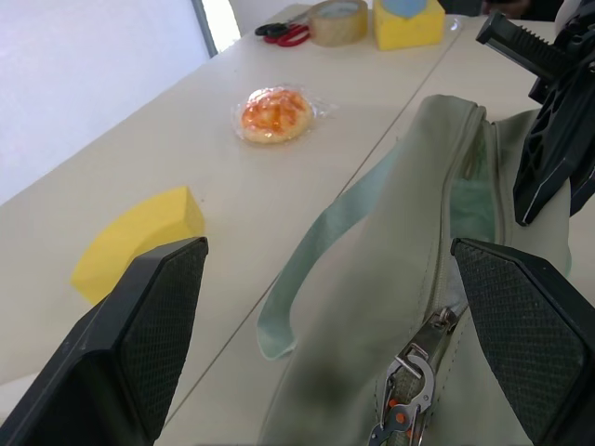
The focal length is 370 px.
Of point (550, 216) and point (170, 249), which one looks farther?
point (550, 216)

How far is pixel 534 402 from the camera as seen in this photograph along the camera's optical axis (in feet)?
0.224

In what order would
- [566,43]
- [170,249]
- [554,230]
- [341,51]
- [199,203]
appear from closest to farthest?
[170,249]
[554,230]
[566,43]
[199,203]
[341,51]

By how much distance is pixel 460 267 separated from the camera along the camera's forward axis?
10.0 cm

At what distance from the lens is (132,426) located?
63 mm

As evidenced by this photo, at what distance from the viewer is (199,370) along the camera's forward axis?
28.4 centimetres

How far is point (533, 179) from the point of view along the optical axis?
150mm

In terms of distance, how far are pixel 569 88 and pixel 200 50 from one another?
93.5 centimetres

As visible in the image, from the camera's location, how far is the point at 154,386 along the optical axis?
0.068 m

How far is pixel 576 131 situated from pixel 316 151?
0.326 meters

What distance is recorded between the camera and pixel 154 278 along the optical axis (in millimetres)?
70

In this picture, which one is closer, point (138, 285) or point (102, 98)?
point (138, 285)

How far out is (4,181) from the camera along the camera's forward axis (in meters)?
0.667

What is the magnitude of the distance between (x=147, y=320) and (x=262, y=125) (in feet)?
1.372

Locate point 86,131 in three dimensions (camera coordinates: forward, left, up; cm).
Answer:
(76.2, 44.2, 19.6)

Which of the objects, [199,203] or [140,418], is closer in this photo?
[140,418]

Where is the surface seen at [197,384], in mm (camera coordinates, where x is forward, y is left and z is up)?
(278, 76, -121)

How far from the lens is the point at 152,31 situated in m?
0.815

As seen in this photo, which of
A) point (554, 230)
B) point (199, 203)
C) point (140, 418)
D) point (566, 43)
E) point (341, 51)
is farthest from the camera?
point (341, 51)

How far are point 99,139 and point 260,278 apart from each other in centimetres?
39.1

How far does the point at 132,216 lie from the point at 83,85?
0.543 meters

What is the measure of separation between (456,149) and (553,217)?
0.176 ft

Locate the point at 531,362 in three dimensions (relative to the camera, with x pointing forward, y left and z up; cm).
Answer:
(6.9, -4.4, -2.6)
